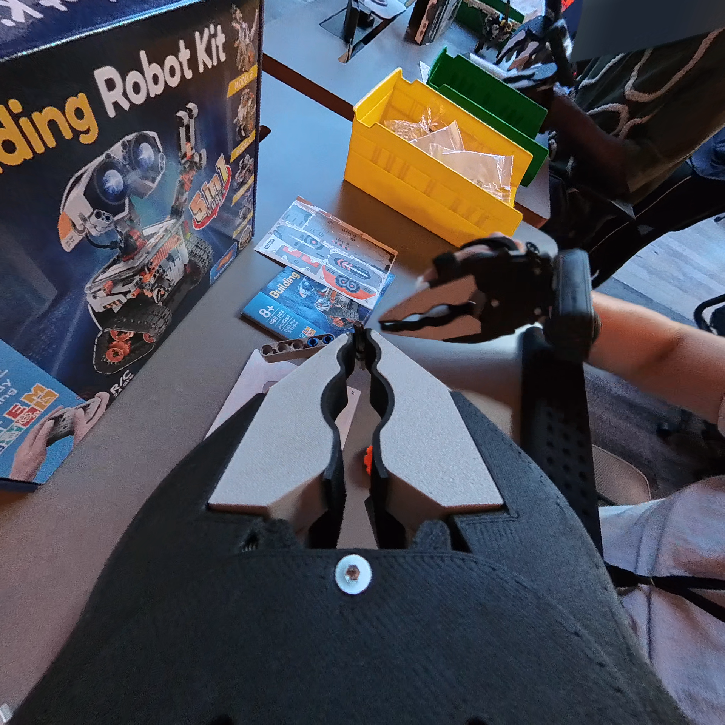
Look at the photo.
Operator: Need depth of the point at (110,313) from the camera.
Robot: The point at (110,313) sits about 205 mm away.
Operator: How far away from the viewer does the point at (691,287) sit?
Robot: Approximately 2545 mm.
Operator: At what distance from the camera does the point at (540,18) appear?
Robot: That's 710 mm.
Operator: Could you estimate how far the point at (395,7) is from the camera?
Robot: The camera is 976 mm from the point at (395,7).
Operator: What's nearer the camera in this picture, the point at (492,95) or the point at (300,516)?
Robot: The point at (300,516) is closer to the camera.
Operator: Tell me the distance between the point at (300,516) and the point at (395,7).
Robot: About 1487 mm apart.
